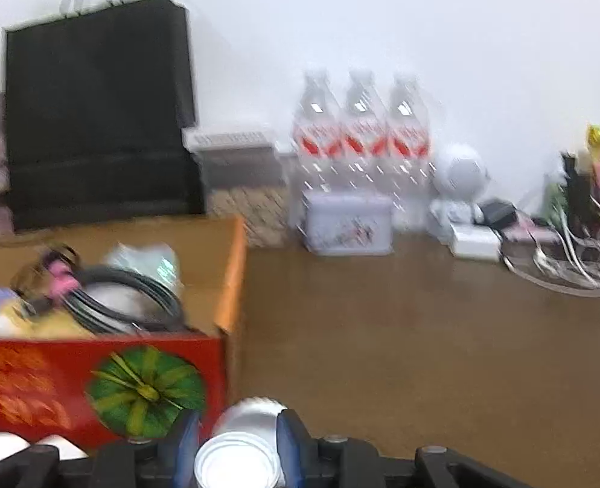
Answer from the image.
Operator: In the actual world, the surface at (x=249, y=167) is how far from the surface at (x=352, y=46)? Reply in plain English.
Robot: The surface at (x=249, y=167) and the surface at (x=352, y=46) sit about 25.5cm from each other.
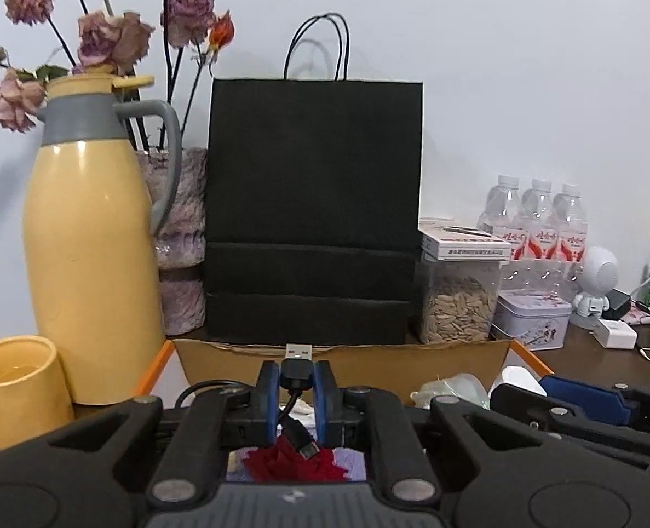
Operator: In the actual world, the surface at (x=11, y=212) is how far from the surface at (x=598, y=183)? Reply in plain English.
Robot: The surface at (x=11, y=212) and the surface at (x=598, y=183) sit about 104.1cm from each other.
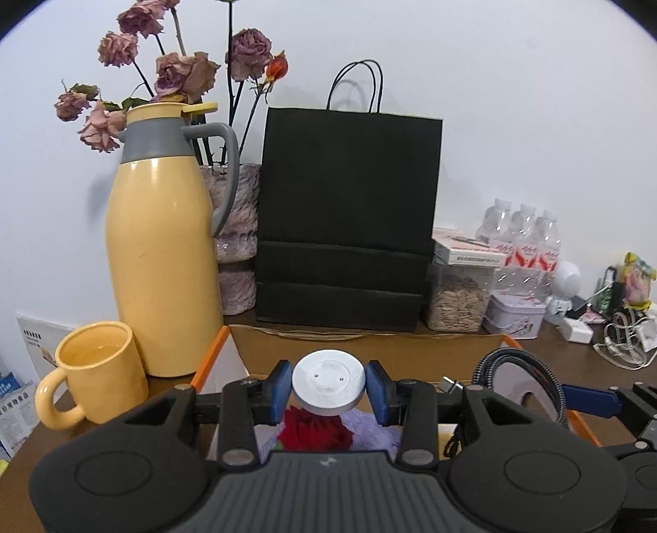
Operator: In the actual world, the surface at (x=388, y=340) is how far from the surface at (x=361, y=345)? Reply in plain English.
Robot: The surface at (x=388, y=340) and the surface at (x=361, y=345) sit about 3.0cm from each other.
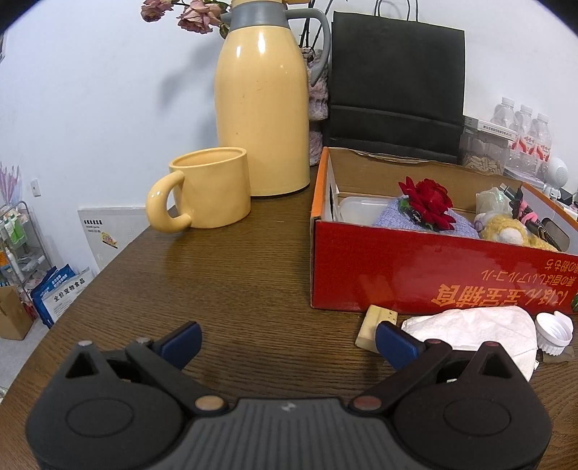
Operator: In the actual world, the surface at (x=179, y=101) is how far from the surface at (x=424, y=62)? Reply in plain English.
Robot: The surface at (x=179, y=101) and the surface at (x=424, y=62) sit about 58.0cm from each other.
